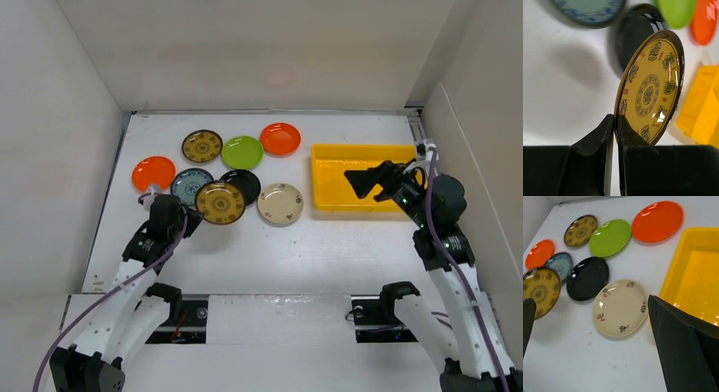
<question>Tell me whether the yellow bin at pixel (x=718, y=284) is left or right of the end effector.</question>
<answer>right</answer>
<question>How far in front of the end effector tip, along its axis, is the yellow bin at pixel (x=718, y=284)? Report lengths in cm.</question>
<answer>about 16 centimeters</answer>
